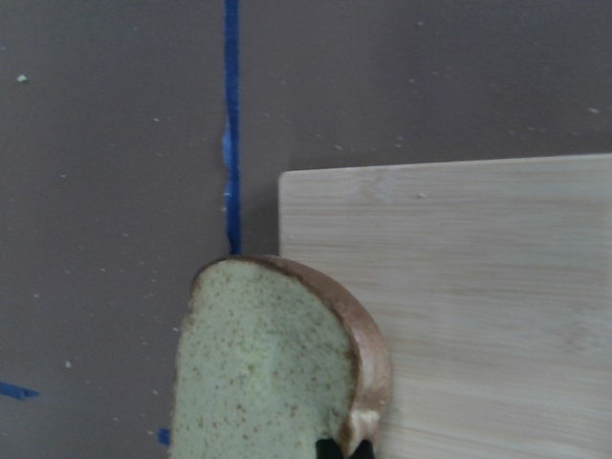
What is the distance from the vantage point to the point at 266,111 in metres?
0.24

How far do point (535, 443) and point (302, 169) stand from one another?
0.16 meters

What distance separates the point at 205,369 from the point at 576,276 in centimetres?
14.9

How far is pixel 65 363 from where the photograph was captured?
31.9 centimetres

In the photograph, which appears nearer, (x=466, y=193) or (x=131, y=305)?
(x=466, y=193)

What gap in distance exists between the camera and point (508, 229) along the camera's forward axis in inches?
7.05

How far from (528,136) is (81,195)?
0.913ft

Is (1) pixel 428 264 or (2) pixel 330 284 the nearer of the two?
(2) pixel 330 284

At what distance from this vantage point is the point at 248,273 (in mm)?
169

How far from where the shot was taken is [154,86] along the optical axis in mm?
276

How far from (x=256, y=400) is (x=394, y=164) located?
0.12 meters

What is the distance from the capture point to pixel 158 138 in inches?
10.88

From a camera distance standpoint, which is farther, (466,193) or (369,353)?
(466,193)

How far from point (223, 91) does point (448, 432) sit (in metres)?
0.21

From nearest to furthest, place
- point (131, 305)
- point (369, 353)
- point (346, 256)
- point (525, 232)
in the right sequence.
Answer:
point (369, 353) → point (525, 232) → point (346, 256) → point (131, 305)

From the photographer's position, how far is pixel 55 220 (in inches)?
12.57

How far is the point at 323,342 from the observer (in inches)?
6.01

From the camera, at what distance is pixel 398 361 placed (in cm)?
19.6

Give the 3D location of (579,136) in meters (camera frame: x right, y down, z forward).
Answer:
(0.112, -0.038, 0.180)

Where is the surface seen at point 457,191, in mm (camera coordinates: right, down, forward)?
(64, -15, 187)

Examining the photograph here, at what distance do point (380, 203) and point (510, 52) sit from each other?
0.09 metres

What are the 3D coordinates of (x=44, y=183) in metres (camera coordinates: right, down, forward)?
(-0.193, -0.033, 0.324)

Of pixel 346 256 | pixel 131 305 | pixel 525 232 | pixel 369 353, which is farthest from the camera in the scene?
pixel 131 305
